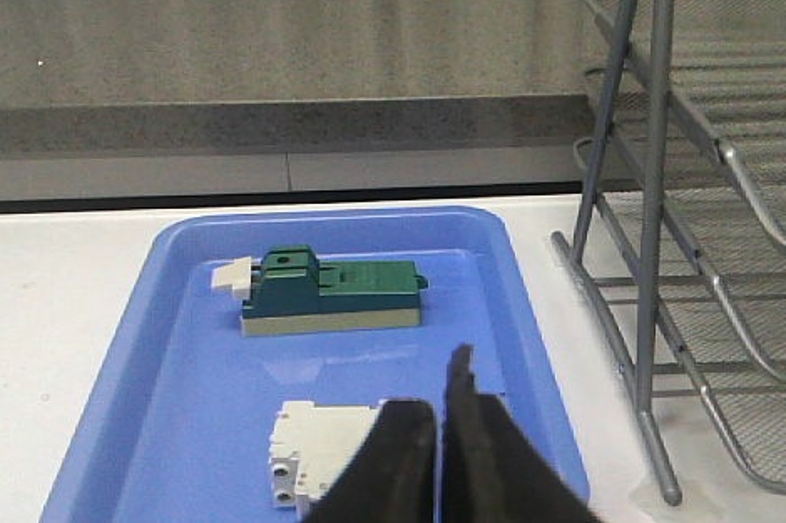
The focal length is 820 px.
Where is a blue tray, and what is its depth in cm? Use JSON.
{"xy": [161, 488], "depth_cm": 43.6}
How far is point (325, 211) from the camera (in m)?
0.643
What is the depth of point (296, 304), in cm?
54.2
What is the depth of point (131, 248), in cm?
65.4
